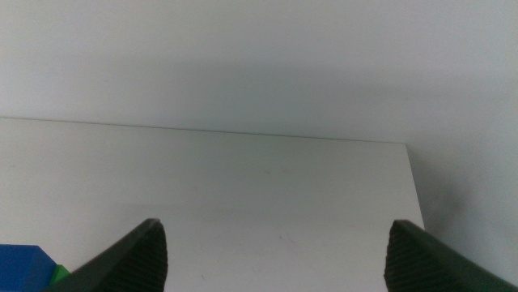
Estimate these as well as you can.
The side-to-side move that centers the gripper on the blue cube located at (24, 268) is 25.7 centimetres to the left.
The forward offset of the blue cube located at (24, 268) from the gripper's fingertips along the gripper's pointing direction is 22.0 centimetres.
